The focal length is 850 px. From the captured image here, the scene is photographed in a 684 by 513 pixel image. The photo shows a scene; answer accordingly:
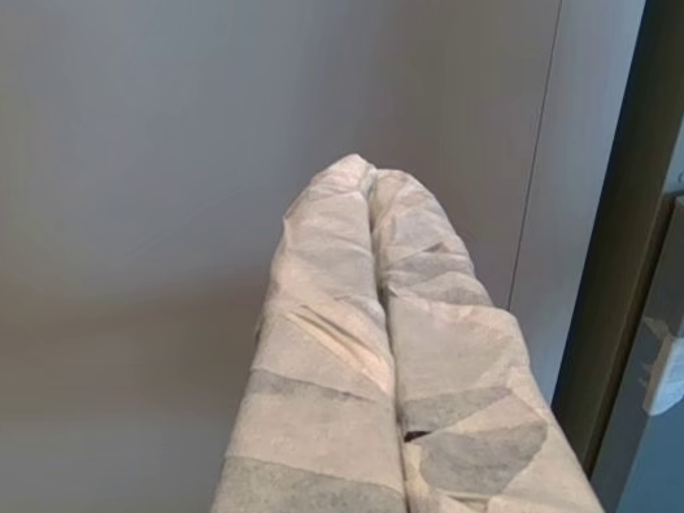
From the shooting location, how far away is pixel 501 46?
0.572 meters

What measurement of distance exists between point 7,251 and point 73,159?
80 millimetres

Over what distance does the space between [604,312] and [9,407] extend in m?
0.513

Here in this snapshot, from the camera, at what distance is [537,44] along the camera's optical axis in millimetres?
580

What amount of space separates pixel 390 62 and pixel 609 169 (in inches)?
10.26

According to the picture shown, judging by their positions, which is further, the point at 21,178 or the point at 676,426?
the point at 676,426

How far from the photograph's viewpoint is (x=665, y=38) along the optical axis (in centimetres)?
62.3

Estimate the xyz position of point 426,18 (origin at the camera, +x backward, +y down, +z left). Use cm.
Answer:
(-54.0, -15.0, -5.2)

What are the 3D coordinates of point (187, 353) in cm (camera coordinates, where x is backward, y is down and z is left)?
(-65.3, 7.5, 12.0)

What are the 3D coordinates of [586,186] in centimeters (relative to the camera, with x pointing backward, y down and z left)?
(-68.3, -5.6, -19.1)

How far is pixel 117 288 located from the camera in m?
0.592

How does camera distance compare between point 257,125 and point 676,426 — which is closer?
point 257,125

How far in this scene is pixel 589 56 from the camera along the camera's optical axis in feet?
1.973

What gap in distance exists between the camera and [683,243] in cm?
66.7

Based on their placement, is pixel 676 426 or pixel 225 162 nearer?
pixel 225 162

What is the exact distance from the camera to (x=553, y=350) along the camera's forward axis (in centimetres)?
80.2

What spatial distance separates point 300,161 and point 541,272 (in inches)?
10.32

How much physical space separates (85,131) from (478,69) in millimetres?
261

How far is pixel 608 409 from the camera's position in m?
0.818

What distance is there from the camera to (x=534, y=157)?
646 millimetres

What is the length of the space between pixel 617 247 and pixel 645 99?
13.7 centimetres
